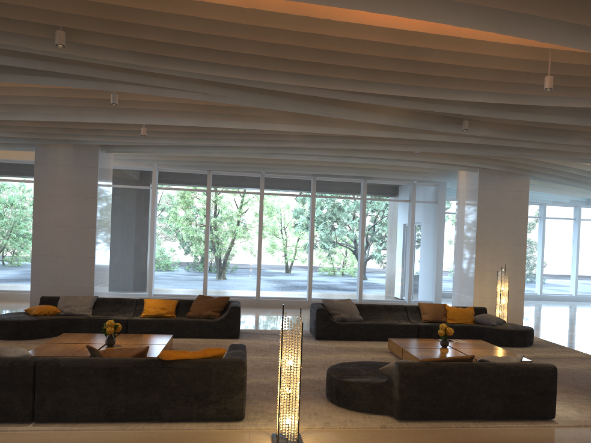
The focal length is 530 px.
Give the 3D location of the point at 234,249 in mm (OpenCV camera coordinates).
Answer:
(-1623, 754, 14185)

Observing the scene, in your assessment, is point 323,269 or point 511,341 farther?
point 323,269

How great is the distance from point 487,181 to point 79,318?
29.6ft

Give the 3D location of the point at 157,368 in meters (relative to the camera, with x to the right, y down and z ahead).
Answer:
(-1.27, 1.35, 4.87)

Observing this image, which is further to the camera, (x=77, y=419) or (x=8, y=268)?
(x=8, y=268)

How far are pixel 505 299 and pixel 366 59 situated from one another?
7098 mm

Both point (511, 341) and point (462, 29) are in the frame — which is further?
point (511, 341)

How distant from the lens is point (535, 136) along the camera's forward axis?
27.6 feet

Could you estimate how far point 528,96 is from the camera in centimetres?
643

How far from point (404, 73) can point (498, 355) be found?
13.6 feet

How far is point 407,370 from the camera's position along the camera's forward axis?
5.08 metres

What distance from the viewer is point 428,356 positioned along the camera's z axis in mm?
7190

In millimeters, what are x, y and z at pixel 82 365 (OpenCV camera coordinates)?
(-1922, 1296, 4811)

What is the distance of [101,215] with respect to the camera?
11.7 meters

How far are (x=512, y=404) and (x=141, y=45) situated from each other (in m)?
5.18

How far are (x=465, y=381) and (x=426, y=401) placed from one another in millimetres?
433

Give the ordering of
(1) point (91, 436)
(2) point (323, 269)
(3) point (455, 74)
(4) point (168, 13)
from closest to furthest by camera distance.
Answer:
1. (1) point (91, 436)
2. (4) point (168, 13)
3. (3) point (455, 74)
4. (2) point (323, 269)

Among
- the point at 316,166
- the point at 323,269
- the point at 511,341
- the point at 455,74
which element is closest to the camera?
the point at 455,74

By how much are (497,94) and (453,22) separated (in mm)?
2428

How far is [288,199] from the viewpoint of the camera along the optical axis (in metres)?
14.4

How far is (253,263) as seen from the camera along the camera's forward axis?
14.2 meters

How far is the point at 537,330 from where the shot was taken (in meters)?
11.5

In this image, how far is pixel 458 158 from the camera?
36.1 ft
